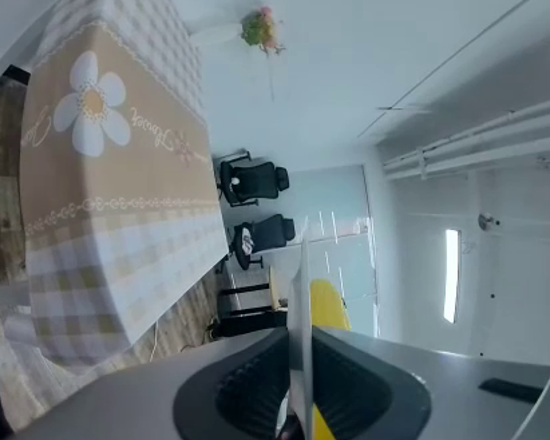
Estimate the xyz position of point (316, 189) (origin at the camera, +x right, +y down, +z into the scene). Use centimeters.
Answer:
(60.8, -45.9, 291.9)

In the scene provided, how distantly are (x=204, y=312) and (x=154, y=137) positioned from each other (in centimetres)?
198.8

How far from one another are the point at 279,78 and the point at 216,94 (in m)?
0.39

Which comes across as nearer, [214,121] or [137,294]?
[137,294]

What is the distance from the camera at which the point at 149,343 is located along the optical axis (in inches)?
42.18

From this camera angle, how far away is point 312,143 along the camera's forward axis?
8.104 feet

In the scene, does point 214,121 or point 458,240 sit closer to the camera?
point 214,121

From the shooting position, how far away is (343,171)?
9.491ft

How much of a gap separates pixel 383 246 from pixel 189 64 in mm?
3232

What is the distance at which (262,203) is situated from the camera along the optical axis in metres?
2.93

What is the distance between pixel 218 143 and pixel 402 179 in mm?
2719

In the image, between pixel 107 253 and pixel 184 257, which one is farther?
pixel 184 257

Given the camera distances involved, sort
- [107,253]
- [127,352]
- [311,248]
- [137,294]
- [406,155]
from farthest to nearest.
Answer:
1. [311,248]
2. [406,155]
3. [127,352]
4. [137,294]
5. [107,253]

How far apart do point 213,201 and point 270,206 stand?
7.217ft

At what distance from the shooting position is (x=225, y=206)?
2.94 m

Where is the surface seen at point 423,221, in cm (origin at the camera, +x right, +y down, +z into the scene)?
(241.9, -0.1, 281.1)

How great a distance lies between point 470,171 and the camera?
74.07 inches

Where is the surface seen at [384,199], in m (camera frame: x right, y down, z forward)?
(1.701, -0.329, 2.878)

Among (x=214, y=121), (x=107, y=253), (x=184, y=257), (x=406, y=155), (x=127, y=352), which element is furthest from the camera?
(x=406, y=155)

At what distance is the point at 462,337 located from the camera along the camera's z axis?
6.677 feet

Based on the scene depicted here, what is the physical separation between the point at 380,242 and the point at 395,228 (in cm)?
34.4

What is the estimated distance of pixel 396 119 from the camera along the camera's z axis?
6.081ft

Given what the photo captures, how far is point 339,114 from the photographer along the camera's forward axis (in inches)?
65.00
